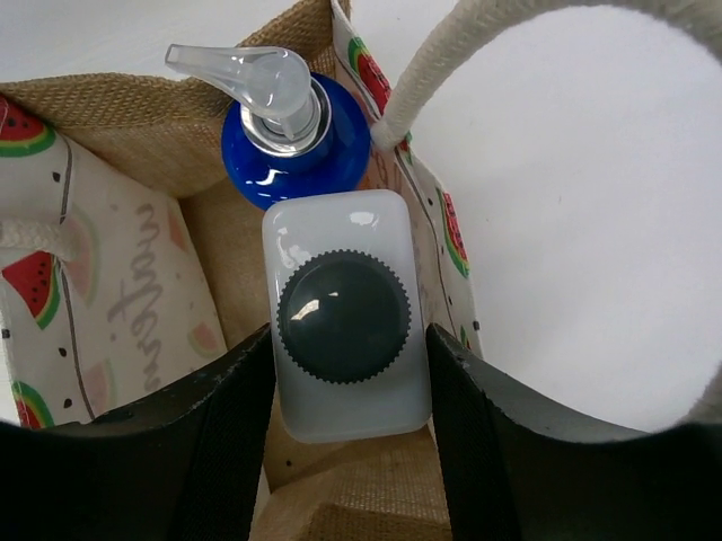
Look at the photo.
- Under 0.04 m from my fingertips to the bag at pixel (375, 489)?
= No
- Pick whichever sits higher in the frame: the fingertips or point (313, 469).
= The fingertips
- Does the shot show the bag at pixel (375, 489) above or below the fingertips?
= Below
